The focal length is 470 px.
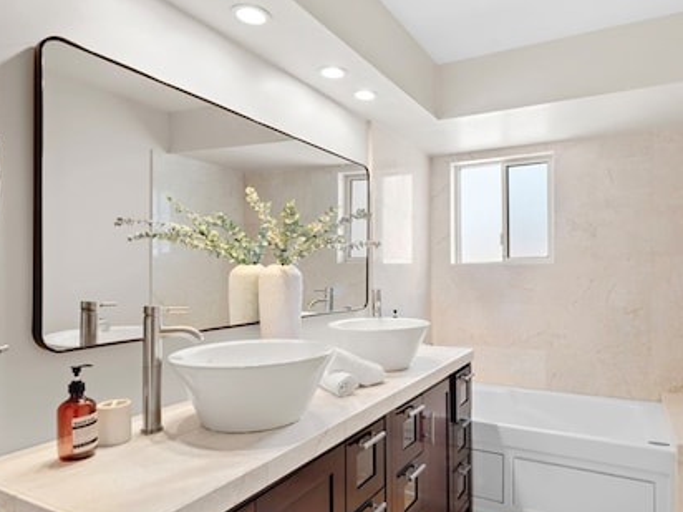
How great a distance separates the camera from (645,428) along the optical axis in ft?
8.24

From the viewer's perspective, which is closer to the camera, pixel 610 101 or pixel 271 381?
pixel 271 381

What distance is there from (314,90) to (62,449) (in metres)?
1.75

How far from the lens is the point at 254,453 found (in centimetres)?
114

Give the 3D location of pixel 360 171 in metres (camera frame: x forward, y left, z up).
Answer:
(2.58, -0.12, 0.45)

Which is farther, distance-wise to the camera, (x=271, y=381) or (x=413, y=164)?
(x=413, y=164)

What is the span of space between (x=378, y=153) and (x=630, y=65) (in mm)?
1381

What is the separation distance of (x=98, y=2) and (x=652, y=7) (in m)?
2.21

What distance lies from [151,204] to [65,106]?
1.11 feet

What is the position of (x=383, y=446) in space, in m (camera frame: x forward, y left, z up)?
(1.59, -0.15, -0.66)

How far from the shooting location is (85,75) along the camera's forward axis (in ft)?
4.58

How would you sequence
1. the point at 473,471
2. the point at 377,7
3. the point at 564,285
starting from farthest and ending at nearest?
the point at 564,285 → the point at 473,471 → the point at 377,7

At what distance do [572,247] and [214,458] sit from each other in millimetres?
2730

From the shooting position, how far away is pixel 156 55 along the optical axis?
159 centimetres

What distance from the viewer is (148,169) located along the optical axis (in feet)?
5.14

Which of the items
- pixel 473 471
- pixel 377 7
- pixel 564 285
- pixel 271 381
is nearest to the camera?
pixel 271 381

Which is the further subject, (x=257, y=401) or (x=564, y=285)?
(x=564, y=285)

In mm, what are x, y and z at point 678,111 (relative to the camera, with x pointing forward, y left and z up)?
(2416, -1875, 803)

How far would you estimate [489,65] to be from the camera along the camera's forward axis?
2.55 meters

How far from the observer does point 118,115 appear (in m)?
1.49

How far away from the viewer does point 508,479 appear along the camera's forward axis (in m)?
2.37

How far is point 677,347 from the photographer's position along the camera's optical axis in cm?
267

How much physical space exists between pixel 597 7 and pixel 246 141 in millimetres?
1690
